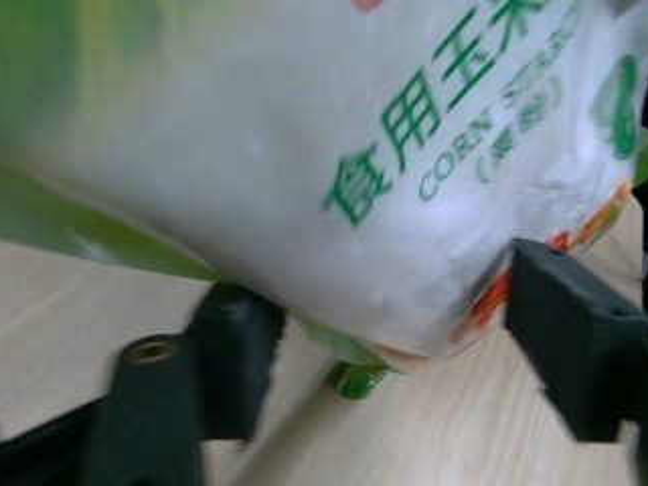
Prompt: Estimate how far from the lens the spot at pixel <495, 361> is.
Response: 7.7 inches

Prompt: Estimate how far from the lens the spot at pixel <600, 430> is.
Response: 2.8 inches

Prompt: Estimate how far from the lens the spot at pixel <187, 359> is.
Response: 2.6 inches

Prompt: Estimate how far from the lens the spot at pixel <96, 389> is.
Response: 5.7 inches

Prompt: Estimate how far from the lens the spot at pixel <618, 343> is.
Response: 2.5 inches

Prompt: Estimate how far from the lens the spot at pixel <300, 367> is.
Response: 6.6 inches

